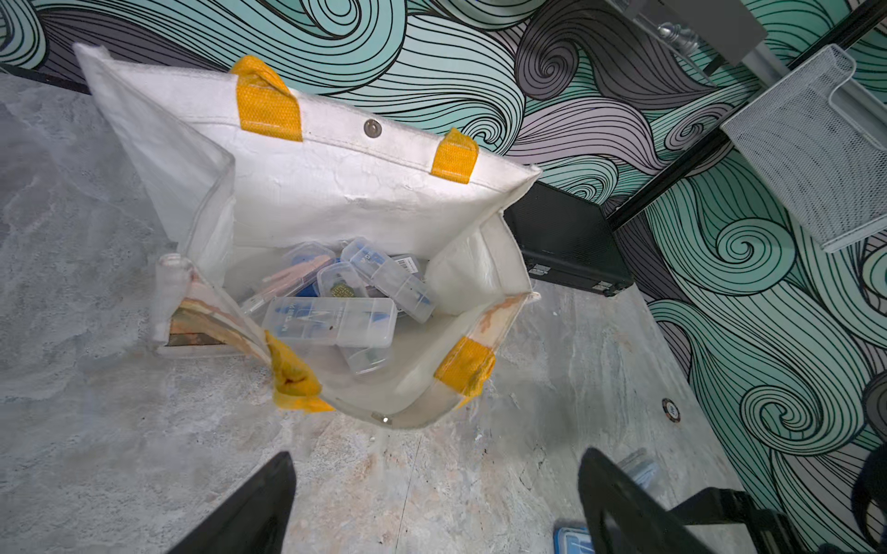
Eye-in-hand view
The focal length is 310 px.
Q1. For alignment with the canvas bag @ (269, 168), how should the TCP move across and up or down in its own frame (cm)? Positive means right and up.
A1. (-12.6, 5.5)

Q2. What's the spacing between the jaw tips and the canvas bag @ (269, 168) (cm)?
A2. 22.7

